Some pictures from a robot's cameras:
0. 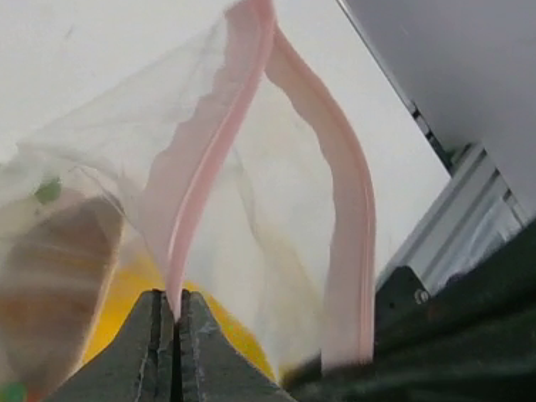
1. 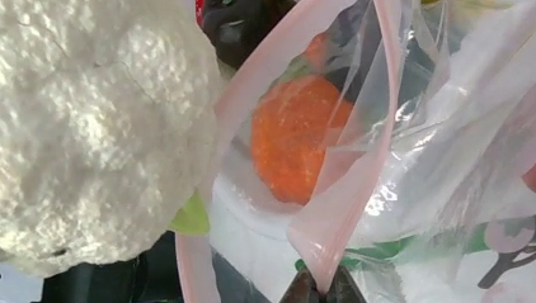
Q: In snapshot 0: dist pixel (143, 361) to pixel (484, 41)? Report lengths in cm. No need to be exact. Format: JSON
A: {"answer_cm": 69}
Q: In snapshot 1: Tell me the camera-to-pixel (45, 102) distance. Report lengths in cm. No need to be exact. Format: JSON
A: {"answer_cm": 14}
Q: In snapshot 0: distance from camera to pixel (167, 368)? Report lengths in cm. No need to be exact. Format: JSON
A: {"answer_cm": 10}
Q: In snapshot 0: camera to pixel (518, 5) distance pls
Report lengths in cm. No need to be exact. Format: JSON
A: {"answer_cm": 67}
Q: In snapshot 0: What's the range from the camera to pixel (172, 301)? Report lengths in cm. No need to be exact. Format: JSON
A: {"answer_cm": 13}
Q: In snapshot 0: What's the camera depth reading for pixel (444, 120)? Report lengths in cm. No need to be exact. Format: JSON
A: {"answer_cm": 78}
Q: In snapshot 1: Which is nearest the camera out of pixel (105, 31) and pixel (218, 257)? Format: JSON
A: {"answer": "pixel (105, 31)"}
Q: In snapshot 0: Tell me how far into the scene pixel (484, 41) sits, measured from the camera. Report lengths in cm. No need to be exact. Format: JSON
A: {"answer_cm": 71}
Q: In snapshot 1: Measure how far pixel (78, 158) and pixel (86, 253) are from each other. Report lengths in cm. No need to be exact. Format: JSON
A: {"answer_cm": 3}
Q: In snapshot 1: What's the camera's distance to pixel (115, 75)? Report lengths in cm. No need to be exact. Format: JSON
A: {"answer_cm": 14}
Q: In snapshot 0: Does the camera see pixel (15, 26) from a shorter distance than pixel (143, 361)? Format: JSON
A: {"answer": false}
